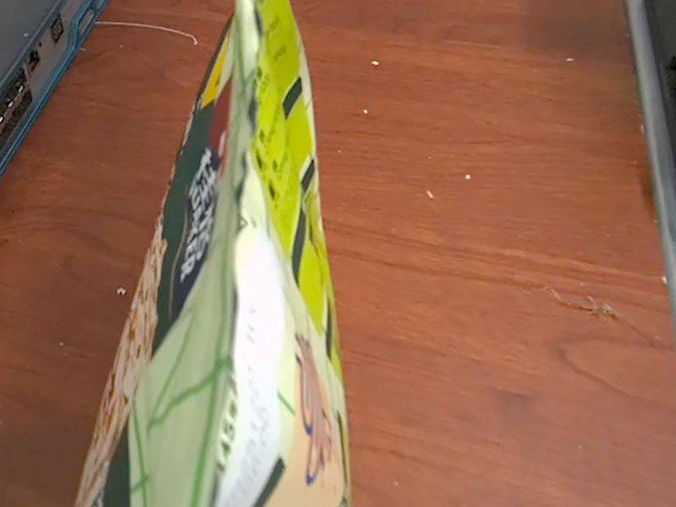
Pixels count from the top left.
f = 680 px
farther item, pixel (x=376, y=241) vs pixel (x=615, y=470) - Pixel (x=376, y=241)
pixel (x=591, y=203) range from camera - 393 mm
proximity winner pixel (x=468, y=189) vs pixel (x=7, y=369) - Pixel (x=7, y=369)
